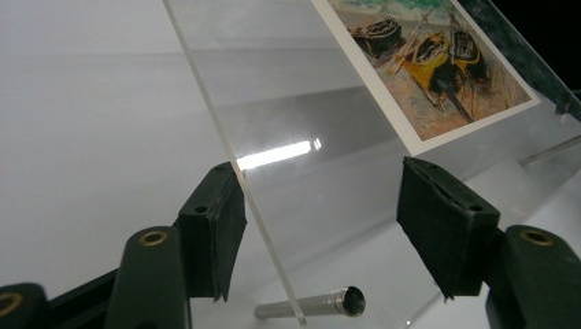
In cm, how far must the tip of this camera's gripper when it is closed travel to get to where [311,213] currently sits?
6.9

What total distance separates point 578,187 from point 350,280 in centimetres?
31.1

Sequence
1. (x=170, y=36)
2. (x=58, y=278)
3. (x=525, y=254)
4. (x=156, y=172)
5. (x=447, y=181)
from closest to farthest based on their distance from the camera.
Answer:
(x=525, y=254) < (x=447, y=181) < (x=58, y=278) < (x=156, y=172) < (x=170, y=36)

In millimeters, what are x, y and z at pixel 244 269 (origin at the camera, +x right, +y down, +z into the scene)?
(-22, 51, 145)

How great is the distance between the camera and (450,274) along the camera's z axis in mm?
74

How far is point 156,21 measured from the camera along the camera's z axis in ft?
0.84

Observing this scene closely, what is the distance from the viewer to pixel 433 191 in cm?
8.1

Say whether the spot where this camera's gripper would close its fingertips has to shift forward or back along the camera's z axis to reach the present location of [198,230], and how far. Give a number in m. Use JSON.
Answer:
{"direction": "back", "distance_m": 0.044}

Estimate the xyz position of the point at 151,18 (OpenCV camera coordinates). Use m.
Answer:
(-0.121, -0.127, 0.255)

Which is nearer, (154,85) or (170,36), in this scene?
(154,85)

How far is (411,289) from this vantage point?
0.553 feet

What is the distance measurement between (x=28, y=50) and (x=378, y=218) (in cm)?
25.0

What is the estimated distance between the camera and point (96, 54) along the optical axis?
0.678 ft

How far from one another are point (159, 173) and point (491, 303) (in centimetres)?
15.4

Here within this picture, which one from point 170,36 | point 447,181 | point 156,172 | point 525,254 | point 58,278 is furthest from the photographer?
point 170,36

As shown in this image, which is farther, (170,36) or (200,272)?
(170,36)

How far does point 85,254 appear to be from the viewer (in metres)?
0.13

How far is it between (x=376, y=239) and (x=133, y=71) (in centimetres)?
19.8

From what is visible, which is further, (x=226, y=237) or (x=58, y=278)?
(x=58, y=278)

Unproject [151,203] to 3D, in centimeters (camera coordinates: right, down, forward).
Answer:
(-7.1, 2.0, 15.0)

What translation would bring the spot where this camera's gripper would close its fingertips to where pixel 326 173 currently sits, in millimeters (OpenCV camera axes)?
(15, -2, 86)

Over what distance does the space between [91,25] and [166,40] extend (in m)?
0.05

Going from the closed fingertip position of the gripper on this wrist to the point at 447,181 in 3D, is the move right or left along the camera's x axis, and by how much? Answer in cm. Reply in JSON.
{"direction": "right", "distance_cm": 3.4}

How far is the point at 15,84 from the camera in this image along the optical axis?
170 mm

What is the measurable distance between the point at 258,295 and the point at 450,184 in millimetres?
99

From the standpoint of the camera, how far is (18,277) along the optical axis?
115 mm

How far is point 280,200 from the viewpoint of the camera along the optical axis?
6.88 inches
